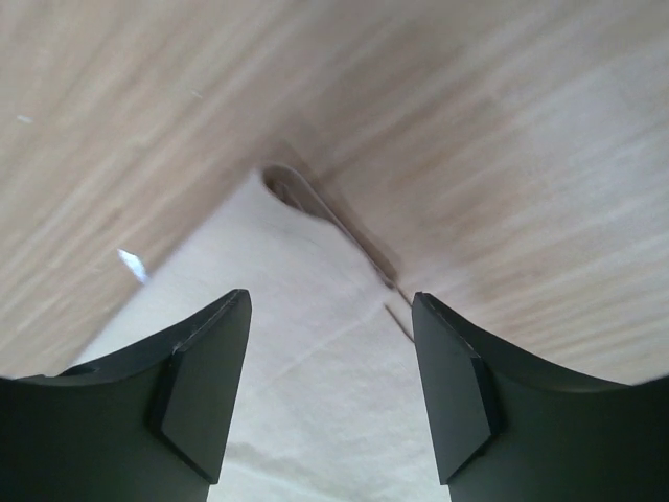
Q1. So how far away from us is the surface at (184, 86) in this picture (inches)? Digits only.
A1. 7.4

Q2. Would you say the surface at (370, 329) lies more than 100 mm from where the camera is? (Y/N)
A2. Y

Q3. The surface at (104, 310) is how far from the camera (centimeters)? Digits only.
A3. 26.9

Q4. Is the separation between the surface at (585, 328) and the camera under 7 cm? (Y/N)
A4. N

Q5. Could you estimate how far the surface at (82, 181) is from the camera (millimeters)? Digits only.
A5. 230

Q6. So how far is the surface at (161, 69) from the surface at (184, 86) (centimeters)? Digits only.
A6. 1.4

